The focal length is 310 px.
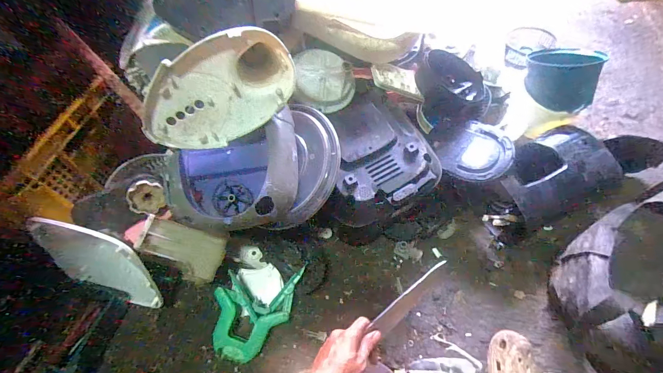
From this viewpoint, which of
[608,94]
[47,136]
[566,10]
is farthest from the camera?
[566,10]

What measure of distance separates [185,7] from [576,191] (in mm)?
878

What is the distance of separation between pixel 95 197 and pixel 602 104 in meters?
1.337

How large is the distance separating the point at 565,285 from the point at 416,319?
0.285m

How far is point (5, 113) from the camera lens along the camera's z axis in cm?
47.2

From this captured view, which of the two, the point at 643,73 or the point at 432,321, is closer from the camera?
the point at 432,321

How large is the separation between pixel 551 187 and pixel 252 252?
675 millimetres

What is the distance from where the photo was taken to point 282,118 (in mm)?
559

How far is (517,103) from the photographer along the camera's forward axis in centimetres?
80.6

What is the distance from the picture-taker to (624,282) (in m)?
0.425

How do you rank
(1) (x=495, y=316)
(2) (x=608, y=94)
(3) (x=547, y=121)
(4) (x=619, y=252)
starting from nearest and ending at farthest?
1. (4) (x=619, y=252)
2. (1) (x=495, y=316)
3. (3) (x=547, y=121)
4. (2) (x=608, y=94)

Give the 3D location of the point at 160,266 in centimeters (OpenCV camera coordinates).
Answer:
(-32.7, 15.2, 59.8)

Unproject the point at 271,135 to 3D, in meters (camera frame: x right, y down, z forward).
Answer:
(-0.104, -0.088, 0.544)

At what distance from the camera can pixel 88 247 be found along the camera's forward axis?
0.762 m

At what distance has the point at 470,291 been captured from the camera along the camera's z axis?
68.1 cm

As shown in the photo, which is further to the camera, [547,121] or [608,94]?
[608,94]

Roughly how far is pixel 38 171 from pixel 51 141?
64mm

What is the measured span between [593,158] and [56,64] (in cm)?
110.3

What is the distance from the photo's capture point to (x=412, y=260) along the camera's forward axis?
0.713m

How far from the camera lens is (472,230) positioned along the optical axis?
28.94 inches

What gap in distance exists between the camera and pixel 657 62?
1.006 metres

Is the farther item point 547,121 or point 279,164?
point 547,121

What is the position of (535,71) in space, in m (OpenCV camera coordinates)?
(0.521, -0.292, 0.797)
